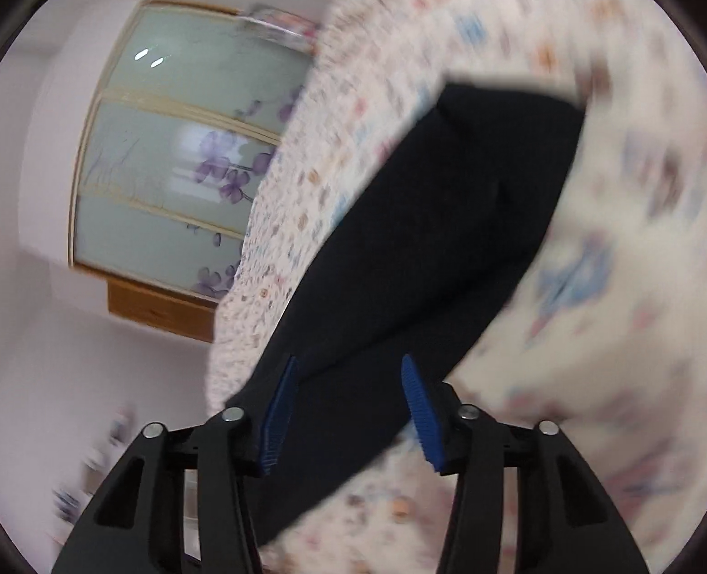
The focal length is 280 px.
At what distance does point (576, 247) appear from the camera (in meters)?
0.107

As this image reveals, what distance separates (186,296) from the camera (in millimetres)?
2344

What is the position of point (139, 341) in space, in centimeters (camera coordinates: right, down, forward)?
(-272.9, 69.8, 274.5)

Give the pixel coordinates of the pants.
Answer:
(441,247)

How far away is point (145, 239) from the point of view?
76.09 inches

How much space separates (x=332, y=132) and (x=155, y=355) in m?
3.503

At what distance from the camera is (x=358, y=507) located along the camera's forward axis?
0.177m

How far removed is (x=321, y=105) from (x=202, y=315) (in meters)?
2.430

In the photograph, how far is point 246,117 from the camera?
5.647ft

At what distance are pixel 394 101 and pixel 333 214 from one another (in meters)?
0.179

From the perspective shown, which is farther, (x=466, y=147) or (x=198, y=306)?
(x=198, y=306)

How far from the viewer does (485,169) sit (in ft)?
0.523

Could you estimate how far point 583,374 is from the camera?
0.294ft

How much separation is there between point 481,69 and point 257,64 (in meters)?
2.160

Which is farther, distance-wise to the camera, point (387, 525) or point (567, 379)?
point (387, 525)

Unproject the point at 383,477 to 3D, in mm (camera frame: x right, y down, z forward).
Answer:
(22, 141, 172)

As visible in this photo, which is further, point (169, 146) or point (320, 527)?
point (169, 146)

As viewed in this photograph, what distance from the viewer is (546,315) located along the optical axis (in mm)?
116
